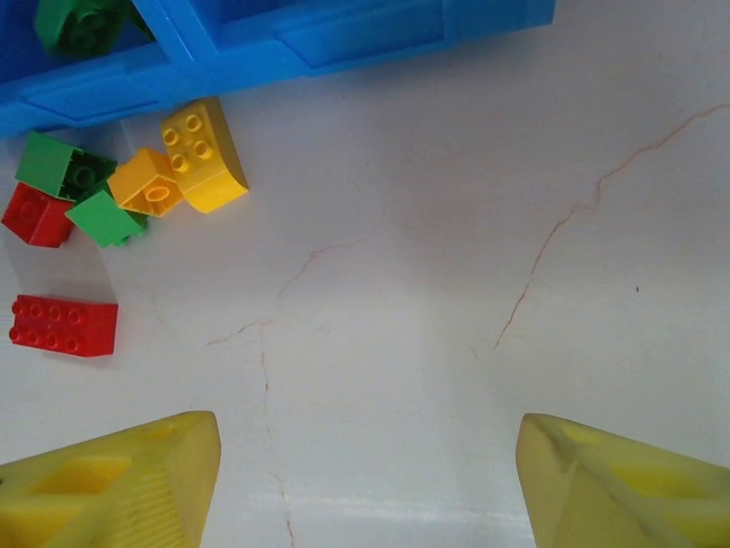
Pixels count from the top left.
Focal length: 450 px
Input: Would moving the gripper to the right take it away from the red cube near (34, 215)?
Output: Yes
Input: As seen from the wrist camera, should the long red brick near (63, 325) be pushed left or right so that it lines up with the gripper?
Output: Right
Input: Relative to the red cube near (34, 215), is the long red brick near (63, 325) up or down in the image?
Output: Down
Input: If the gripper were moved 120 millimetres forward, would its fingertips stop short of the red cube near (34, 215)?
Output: Yes
